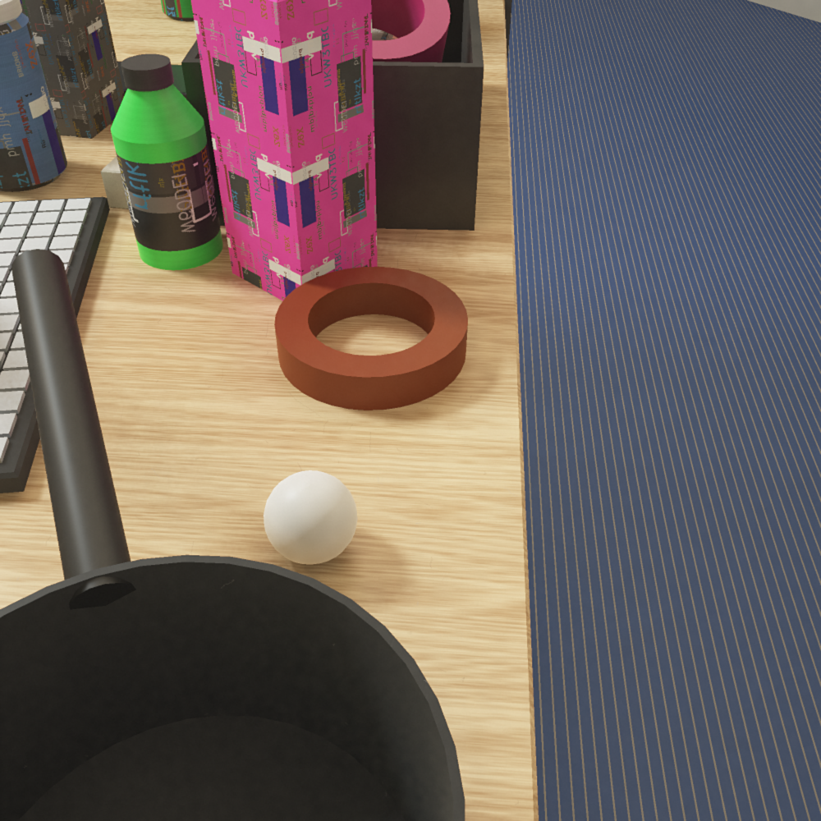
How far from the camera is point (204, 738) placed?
333mm

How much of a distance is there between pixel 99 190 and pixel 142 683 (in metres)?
0.487

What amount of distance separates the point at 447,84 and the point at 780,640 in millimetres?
1085

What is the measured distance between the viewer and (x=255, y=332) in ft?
1.783

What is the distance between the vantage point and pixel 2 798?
0.979 ft

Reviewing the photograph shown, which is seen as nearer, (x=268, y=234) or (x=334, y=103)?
(x=334, y=103)

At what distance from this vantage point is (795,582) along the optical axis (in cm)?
140.6

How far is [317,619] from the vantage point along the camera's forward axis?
28.5 cm

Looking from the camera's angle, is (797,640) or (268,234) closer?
(268,234)

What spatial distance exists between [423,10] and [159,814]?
546 millimetres

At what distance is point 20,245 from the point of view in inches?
23.42

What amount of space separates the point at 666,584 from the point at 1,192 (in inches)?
44.35

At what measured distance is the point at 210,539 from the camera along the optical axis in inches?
16.31

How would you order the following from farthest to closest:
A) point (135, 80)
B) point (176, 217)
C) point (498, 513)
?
point (176, 217), point (135, 80), point (498, 513)

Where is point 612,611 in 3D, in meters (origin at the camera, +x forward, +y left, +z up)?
(1.361, -0.320, -0.317)

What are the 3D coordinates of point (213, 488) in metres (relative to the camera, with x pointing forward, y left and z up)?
(0.440, 0.100, -0.040)

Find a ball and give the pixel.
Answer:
(310, 517)

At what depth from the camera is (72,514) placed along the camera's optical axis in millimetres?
294
